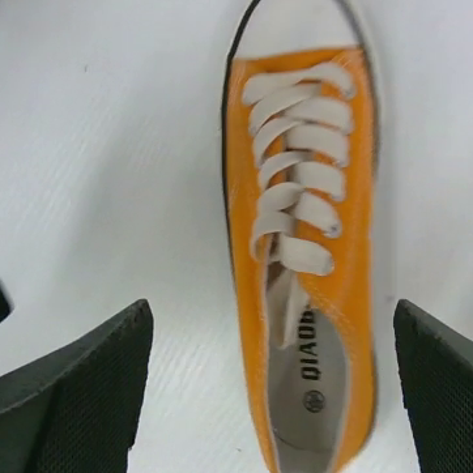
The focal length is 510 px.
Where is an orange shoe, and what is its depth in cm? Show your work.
Location: (298, 106)
Opposite edges: (230, 240), (370, 240)
Size in pixels = 370 - 230 = 140 px
Physical size: about 6.4 cm
Distance = focal length * physical size / size in pixels = 510 * 6.4 / 140 = 23.3 cm
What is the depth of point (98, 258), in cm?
30.0
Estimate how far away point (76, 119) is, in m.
0.30
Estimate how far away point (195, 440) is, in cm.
28.9
